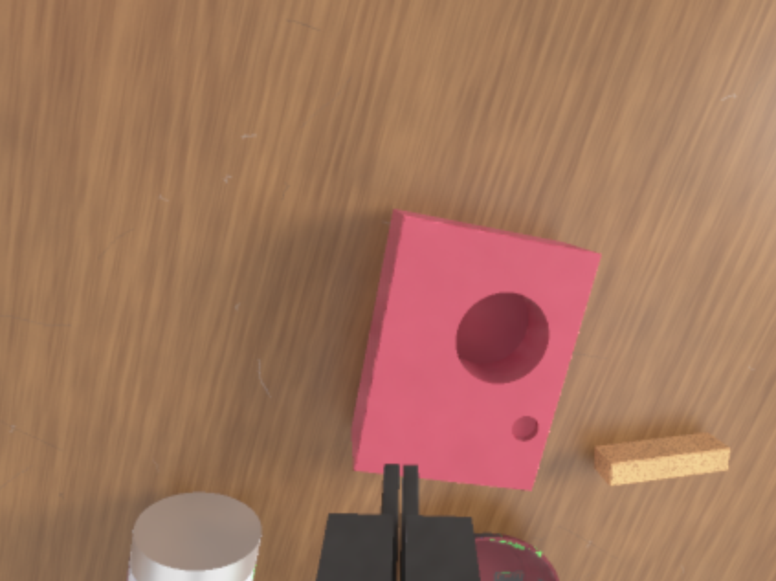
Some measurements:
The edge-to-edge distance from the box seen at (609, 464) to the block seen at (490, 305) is 47 mm.
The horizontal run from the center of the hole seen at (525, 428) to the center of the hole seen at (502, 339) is 43 mm.
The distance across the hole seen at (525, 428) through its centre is 12 mm.
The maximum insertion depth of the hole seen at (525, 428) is 4 mm.
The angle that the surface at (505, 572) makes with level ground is 0°.
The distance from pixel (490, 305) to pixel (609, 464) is 105 mm.
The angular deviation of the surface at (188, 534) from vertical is 0°.
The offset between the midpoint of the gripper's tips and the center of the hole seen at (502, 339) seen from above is 55 mm.
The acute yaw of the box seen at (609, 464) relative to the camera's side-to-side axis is 5°.
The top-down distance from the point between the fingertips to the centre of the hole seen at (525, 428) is 68 mm.
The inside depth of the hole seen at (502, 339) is 25 mm.
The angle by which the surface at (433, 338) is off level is 0°.
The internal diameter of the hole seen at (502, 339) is 40 mm.
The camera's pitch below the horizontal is 77°.
